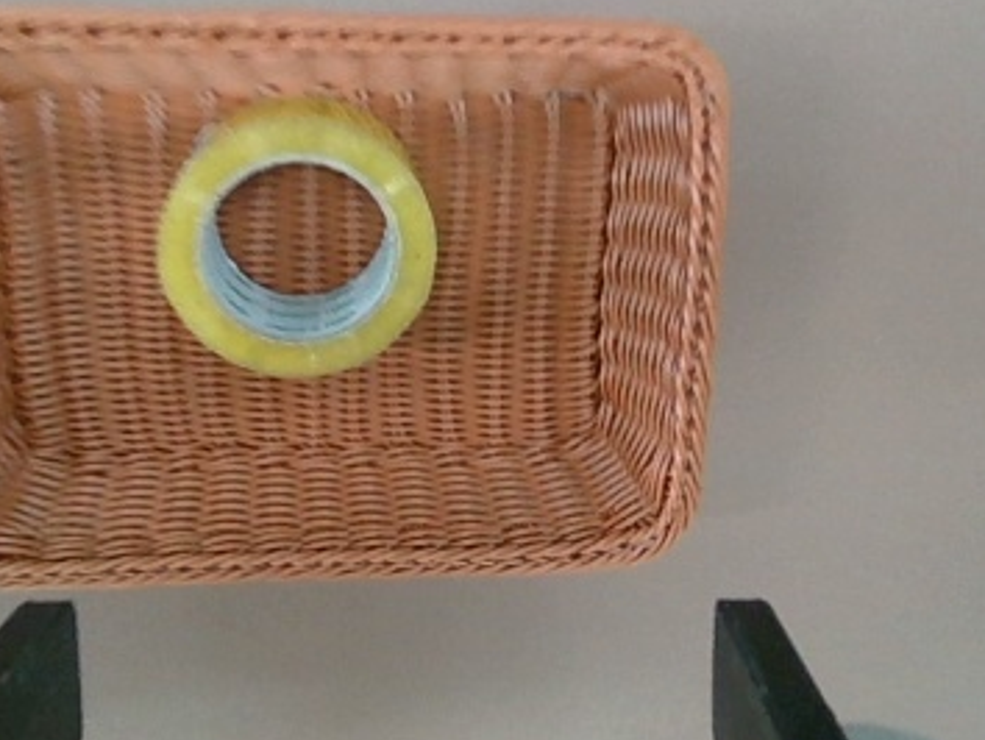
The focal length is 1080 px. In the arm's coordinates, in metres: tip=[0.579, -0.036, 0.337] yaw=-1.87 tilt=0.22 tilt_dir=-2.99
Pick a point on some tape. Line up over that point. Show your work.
Tape: at (276, 332)
Where the gripper would land: (372, 179)
Error right in the image: about -0.042 m
Error up in the image: about -0.066 m
Image right, in the arm's axes = (cos(yaw), sin(yaw)) = (cos(-1.87), sin(-1.87)) = (-0.295, -0.956)
Image up, in the arm's axes = (-sin(yaw), cos(yaw)) = (0.956, -0.295)
Move = error right * image right + error up * image up = -0.042 * (-0.295, -0.956) + (-0.066) * (0.956, -0.295) = (-0.051, 0.060) m
Target = tip + move = (0.579, -0.036) + (-0.051, 0.060) = (0.528, 0.024) m
Length of the move = sqrt((-0.051)^2 + 0.060^2) = 0.079 m
Lined up already (within 0.02 m)? 0.079 >= 0.02, so no
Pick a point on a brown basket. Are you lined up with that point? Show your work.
Brown basket: at (73, 443)
Where the gripper would land: (372, 179)
Error right in the image: about -0.145 m
Error up in the image: about -0.134 m
Image right, in the arm's axes = (cos(yaw), sin(yaw)) = (cos(-1.87), sin(-1.87)) = (-0.295, -0.956)
Image up, in the arm's axes = (-sin(yaw), cos(yaw)) = (0.956, -0.295)
Move = error right * image right + error up * image up = -0.145 * (-0.295, -0.956) + (-0.134) * (0.956, -0.295) = (-0.085, 0.178) m
Target = tip + move = (0.579, -0.036) + (-0.085, 0.178) = (0.494, 0.142) m
Length of the move = sqrt((-0.085)^2 + 0.178^2) = 0.197 m
Lined up (within 0.02 m)? 0.197 >= 0.02, so no
